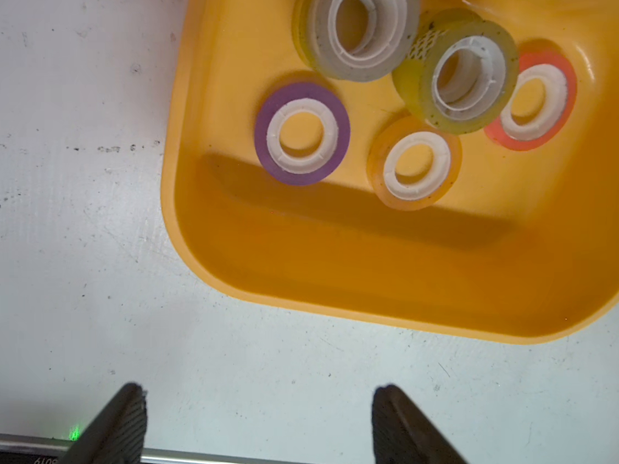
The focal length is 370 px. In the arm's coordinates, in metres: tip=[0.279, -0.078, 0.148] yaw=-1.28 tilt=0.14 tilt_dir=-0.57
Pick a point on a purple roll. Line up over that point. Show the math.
Purple roll: pixel (300, 133)
Spot straight below the gripper: (231, 204)
Error right in the picture ≈ 0.041 m
Error up in the picture ≈ 0.038 m
Picture right, in the arm's axes = (cos(yaw), sin(yaw)) = (cos(-1.28), sin(-1.28)) = (0.287, -0.958)
Picture up, in the arm's axes = (-sin(yaw), cos(yaw)) = (0.958, 0.287)
Move = error right × picture right + error up × picture up = 0.041 × (0.287, -0.958) + 0.038 × (0.958, 0.287) = (0.048, -0.028) m
New position = tip + move = (0.279, -0.078) + (0.048, -0.028) = (0.327, -0.106) m
Distance to move = √(0.048² + (-0.028)²) = 0.056 m
Lined up before the move (within 0.02 m)? 0.056 ≥ 0.02, so no
